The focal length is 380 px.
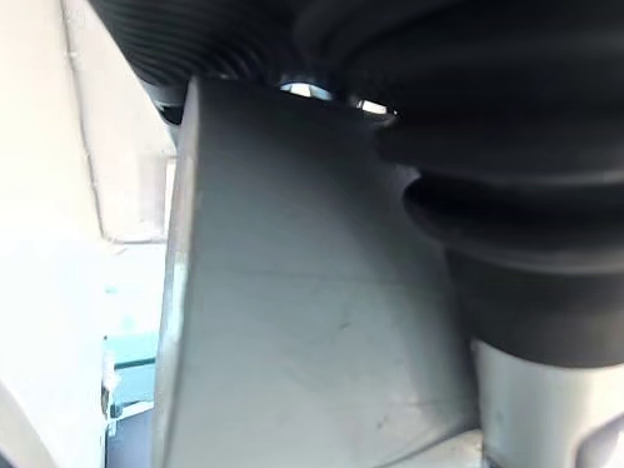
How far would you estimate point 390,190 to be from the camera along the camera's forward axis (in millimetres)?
75

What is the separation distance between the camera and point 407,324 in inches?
2.90

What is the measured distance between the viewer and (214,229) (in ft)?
0.215

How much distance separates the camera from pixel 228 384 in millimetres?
63

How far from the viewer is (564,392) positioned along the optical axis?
0.062 m

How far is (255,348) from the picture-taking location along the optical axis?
6.5 cm

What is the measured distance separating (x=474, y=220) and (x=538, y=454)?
4.9 cm

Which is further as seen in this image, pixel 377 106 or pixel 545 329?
pixel 377 106

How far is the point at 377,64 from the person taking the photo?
0.057 metres

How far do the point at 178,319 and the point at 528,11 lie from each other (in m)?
0.065

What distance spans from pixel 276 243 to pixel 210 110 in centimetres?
2.8

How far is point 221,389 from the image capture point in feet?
0.207

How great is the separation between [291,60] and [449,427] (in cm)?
8.1

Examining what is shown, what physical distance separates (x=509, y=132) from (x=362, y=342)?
0.044 metres

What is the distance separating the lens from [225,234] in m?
0.066

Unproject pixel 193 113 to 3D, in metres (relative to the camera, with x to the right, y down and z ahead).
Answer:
(-0.022, -0.023, 0.073)

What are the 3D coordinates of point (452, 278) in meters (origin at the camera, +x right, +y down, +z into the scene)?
(0.027, 0.008, 0.071)

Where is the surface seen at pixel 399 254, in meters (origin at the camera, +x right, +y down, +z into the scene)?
(0.018, 0.004, 0.074)
